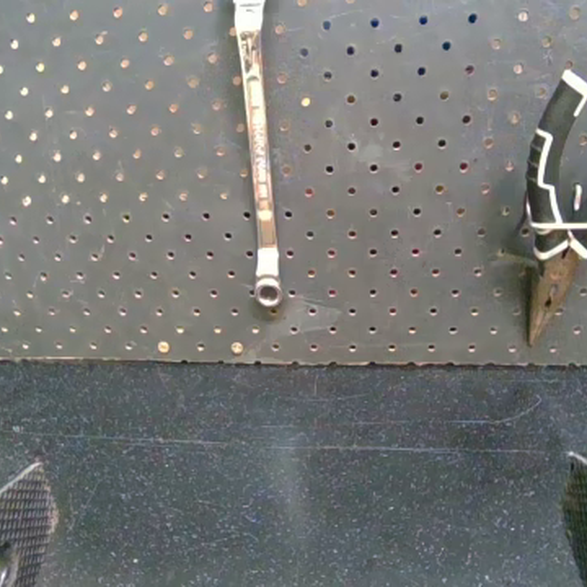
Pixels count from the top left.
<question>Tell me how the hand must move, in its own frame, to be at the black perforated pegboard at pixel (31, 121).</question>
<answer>Left: 17.7 cm, up: 2.5 cm and forward: 25.4 cm</answer>
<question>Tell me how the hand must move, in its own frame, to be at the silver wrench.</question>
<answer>Left: 3.6 cm, up: 3.7 cm and forward: 24.0 cm</answer>
